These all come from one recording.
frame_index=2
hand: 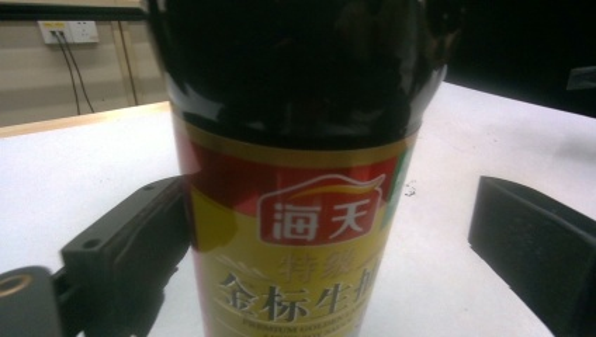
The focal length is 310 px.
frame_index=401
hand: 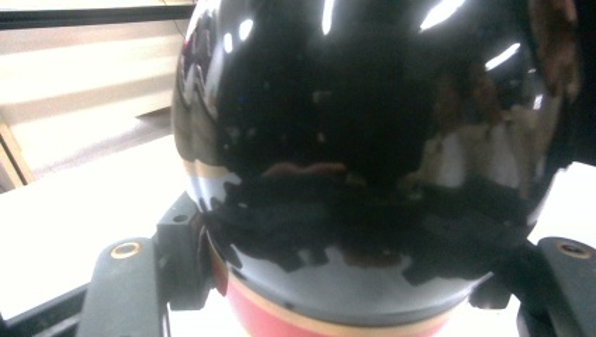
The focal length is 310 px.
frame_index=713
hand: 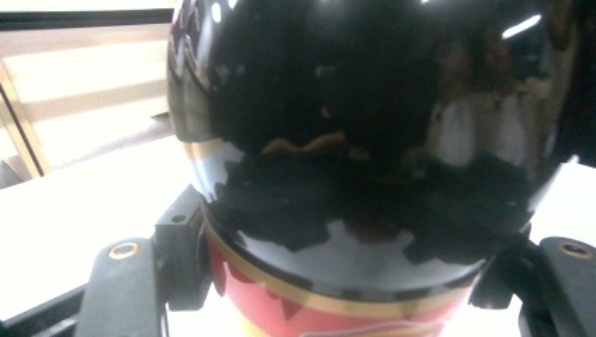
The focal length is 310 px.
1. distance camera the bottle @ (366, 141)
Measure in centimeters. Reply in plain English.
4.2 cm, roughly.
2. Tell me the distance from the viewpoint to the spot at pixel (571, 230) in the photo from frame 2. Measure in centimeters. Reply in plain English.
About 6.0 cm.
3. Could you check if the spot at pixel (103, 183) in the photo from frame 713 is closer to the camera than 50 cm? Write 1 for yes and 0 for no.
1
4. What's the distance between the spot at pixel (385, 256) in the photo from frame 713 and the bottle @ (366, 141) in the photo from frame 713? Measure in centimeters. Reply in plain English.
Looks like 2.2 cm.
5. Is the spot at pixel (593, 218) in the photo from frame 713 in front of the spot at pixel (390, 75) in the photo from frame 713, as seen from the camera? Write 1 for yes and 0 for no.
0
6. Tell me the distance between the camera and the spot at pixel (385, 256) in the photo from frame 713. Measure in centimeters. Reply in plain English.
Somewhere near 5.2 cm.
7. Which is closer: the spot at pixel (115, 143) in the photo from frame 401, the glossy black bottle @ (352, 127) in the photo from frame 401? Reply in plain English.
Pretty sure it's the glossy black bottle @ (352, 127) in the photo from frame 401.
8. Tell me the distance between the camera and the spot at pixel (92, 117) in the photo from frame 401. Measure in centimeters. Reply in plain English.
I'd say 121.6 cm.
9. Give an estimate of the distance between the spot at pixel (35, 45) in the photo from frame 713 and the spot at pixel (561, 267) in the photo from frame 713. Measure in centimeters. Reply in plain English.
Close to 137.4 cm.
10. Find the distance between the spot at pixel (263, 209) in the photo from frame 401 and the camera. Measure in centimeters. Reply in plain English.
Estimated at 5.4 cm.
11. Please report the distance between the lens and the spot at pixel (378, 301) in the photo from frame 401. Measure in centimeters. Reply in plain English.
It's about 6.0 cm away.
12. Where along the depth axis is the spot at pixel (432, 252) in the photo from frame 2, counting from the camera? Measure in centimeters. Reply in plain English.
Maybe 21.9 cm.
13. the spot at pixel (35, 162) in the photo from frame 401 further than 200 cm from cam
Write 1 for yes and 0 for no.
0
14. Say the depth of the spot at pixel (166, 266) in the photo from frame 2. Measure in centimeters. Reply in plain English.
The camera is 7.5 cm from the spot at pixel (166, 266) in the photo from frame 2.
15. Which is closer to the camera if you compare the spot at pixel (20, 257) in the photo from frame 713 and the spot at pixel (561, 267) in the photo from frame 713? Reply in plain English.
The spot at pixel (561, 267) in the photo from frame 713, I think.
